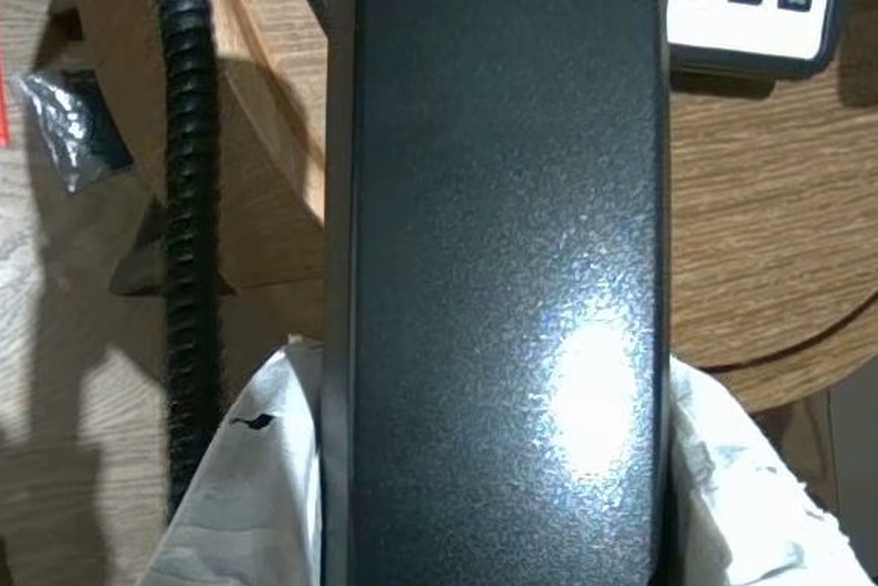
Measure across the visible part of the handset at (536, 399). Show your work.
Actual size ≈ 3.4 cm
Endpoints: (320, 399), (664, 399)
Size in the image = 664 - 320 = 344 px
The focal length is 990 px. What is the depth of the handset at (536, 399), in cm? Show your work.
Distance from the camera = focal length · actual size / size in the image = 990 · 3.4 / 344 = 9.8 cm
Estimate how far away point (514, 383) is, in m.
0.096
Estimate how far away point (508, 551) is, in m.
0.095
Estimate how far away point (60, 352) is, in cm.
85.0
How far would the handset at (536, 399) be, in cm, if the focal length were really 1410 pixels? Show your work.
Distance from the camera = focal length · actual size / size in the image = 1410 · 3.4 / 344 = 13.9 cm
